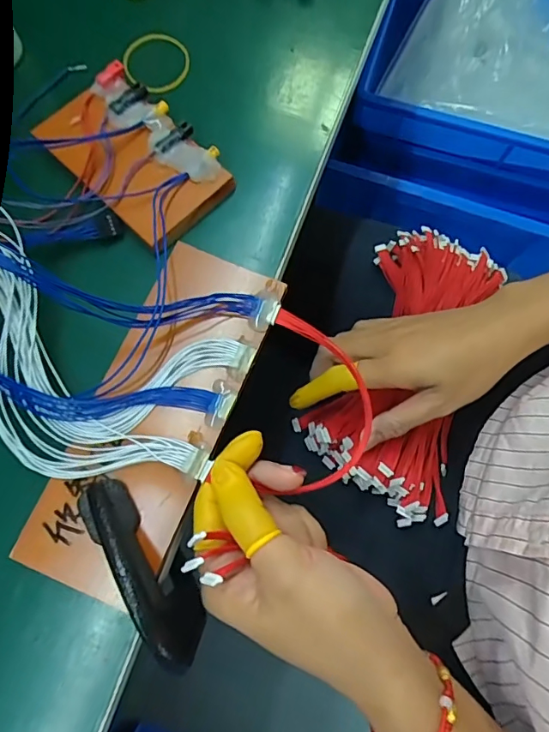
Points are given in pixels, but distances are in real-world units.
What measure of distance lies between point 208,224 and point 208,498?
0.561 ft

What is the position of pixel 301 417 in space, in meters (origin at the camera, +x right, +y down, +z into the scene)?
(0.023, 0.044, 0.415)

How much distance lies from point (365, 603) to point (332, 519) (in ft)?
0.474

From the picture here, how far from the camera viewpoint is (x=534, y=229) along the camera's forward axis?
640 millimetres

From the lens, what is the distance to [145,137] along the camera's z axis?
319mm

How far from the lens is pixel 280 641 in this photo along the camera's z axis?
22.6cm

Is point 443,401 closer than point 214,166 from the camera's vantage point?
No

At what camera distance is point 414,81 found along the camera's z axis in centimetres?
66.7

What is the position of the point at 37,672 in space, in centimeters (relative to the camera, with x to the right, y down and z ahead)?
(-12.0, 15.5, 24.6)

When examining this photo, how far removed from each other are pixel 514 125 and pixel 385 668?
2.106ft

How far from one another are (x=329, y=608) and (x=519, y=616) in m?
0.108

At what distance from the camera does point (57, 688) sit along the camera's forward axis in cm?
24.3

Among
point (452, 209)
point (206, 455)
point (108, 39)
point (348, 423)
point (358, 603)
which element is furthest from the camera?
point (452, 209)

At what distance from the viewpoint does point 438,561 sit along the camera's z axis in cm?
36.3

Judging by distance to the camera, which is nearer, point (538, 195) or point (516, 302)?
point (516, 302)

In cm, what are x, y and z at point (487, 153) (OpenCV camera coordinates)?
(28.8, -28.8, 65.7)

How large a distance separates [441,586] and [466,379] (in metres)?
0.154

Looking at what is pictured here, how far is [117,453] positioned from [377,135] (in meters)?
0.609

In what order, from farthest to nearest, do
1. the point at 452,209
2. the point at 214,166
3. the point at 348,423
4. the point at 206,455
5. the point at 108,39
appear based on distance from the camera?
the point at 452,209, the point at 108,39, the point at 348,423, the point at 214,166, the point at 206,455

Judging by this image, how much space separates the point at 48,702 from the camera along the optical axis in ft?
0.790

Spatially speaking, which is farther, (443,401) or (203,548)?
(443,401)

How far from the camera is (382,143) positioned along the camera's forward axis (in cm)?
70.0

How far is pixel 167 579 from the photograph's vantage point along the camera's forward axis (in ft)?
0.850
